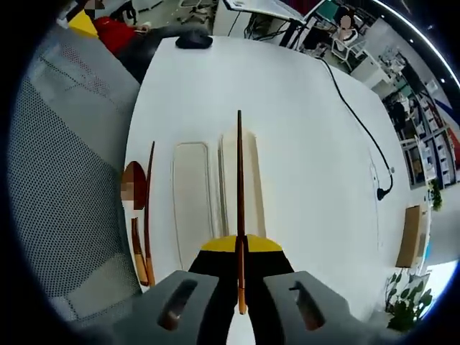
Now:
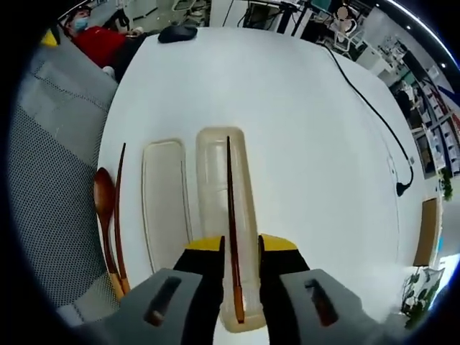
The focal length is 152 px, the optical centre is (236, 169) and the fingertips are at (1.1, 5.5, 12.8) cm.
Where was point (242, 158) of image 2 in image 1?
[254, 162]
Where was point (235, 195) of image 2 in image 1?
[245, 198]
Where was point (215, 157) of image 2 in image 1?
[234, 160]
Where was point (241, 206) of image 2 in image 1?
[253, 208]
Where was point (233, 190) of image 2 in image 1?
[244, 194]
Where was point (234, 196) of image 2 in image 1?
[244, 199]
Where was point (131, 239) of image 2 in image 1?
[159, 226]
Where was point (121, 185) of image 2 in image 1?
[151, 179]
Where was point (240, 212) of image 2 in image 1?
[252, 213]
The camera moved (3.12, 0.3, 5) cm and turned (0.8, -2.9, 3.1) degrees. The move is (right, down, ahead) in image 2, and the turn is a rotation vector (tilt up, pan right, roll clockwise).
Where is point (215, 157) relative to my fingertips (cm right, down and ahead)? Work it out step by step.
Match in image 1: (234, 160)
Lens distortion: small
Without the rotation = (234, 160) rotated by (-0.8, 2.9, -3.1) degrees = (241, 162)
Parallax in x = 241 - 215 = 26 px
Pixels from centre = 241 - 236 = 5 px
Depth = (focal length * move right - pixels from centre * move ahead) / parallax = (152 * 3.12 - 5 * 5) / 26 = (474.24 - 25) / 26 = 449.24 / 26 = 17.3 cm
Right of the camera = (x - centre x) * depth / focal length = (215 - 236) * 17.3 / 152 = -2.4 cm
Down from the camera = (y - centre y) * depth / focal length = (157 - 169) * 17.3 / 152 = -1.4 cm
From the fingertips = (right, down, depth) - fingertips = (-2.4, -1.4, 17.3) - (1.1, 5.5, 12.8) = (-3.5, -6.9, 4.5) cm
Would closing now pinch that exact spot? no
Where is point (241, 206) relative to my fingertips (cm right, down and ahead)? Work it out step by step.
Match in image 1: (253, 208)
Lens distortion: small
Without the rotation = (253, 208) rotated by (-0.8, 2.9, -3.1) degrees = (263, 209)
Parallax in x = 263 - 241 = 22 px
Pixels from centre = 263 - 236 = 27 px
Depth = (focal length * move right - pixels from centre * move ahead) / parallax = (152 * 3.12 - 27 * 5) / 22 = (474.24 - 135) / 22 = 339.24 / 22 = 15.4 cm
Right of the camera: about 0.5 cm
Down from the camera: about 3.9 cm
From the fingertips = (right, down, depth) - fingertips = (0.5, 3.9, 15.4) - (1.1, 5.5, 12.8) = (-0.6, -1.6, 2.6) cm
Would closing now pinch that exact spot? no
